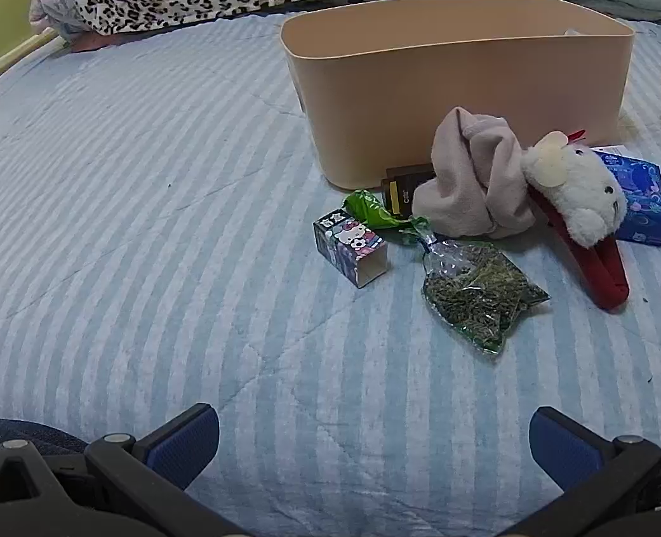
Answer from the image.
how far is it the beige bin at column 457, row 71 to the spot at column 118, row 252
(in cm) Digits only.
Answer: 30.2
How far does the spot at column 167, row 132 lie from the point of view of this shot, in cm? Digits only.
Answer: 52.5
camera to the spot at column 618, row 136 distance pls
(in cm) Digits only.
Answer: 39.4
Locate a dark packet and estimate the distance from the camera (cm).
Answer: column 404, row 186, 31.2cm
